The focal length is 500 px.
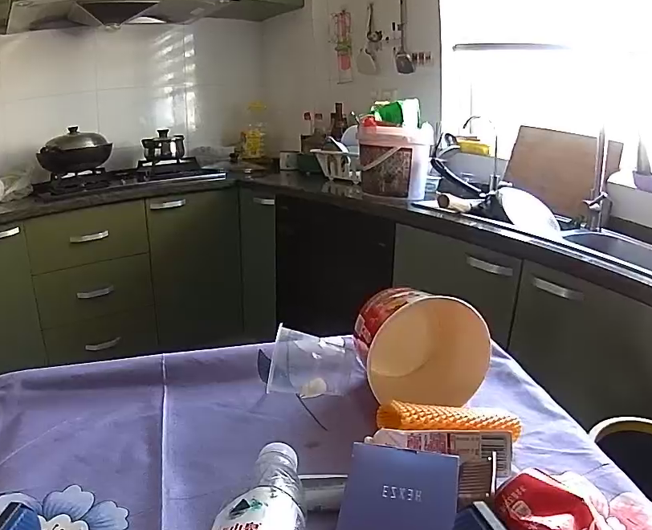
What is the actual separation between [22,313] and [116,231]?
1.521ft

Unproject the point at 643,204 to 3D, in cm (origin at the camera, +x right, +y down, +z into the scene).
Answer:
(94.1, -23.0, 124.2)

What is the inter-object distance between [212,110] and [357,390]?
2.164 metres

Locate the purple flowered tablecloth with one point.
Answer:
(90, 440)

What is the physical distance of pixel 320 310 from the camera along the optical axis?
5.491 ft

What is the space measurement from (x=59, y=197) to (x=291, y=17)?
1.427m

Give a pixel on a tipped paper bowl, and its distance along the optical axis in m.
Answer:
(427,348), 0.529 m

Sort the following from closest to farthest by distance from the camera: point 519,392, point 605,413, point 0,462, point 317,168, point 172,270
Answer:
point 0,462
point 519,392
point 605,413
point 172,270
point 317,168

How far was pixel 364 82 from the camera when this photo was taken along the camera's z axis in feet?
6.823

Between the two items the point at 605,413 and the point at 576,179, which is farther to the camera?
the point at 576,179

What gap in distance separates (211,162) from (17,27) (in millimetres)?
1127

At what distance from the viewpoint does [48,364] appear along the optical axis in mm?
1644

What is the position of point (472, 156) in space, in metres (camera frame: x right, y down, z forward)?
(0.531, -0.403, 1.711)

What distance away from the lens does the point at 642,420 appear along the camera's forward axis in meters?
0.571

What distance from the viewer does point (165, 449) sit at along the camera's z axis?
412 millimetres

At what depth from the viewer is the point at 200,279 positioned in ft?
6.480

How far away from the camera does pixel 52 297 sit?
161.4 centimetres

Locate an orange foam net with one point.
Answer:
[447,420]

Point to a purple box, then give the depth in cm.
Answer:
(399, 512), 28.1 cm

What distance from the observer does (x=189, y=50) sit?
2.263 meters

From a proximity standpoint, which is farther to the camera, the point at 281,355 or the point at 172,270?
the point at 172,270
